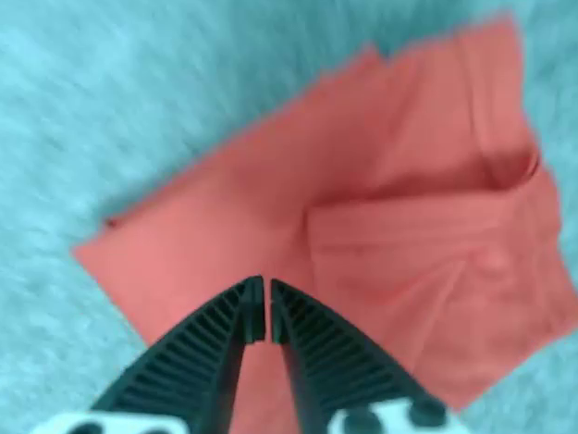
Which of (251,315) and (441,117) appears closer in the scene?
(251,315)

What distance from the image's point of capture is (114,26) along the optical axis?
0.18 m

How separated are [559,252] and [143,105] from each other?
0.640ft

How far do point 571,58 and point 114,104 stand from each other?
196 mm

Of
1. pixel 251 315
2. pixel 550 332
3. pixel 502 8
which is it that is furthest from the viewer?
pixel 550 332

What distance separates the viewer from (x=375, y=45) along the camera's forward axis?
6.95 inches

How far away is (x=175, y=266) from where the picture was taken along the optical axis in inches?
7.60

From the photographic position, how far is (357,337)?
0.328ft

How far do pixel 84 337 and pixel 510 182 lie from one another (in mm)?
208

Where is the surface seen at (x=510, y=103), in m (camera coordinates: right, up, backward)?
(0.094, 0.048, -0.178)

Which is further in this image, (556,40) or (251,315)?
(556,40)

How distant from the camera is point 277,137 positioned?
18.3cm

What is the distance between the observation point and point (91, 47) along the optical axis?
0.592 feet

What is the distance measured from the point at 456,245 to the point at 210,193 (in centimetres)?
11.3

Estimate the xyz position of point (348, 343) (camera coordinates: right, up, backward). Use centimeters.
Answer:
(1.4, -3.0, -9.8)

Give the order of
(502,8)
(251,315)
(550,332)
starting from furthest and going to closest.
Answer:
(550,332) → (502,8) → (251,315)

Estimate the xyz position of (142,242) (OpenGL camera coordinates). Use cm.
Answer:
(-6.7, -1.2, -19.2)

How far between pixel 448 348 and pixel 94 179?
0.18 meters

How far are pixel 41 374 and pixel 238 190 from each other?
0.437 ft

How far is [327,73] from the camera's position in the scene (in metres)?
0.18

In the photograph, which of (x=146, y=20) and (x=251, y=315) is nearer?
(x=251, y=315)

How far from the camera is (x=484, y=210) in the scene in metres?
0.18

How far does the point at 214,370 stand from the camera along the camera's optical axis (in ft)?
0.30
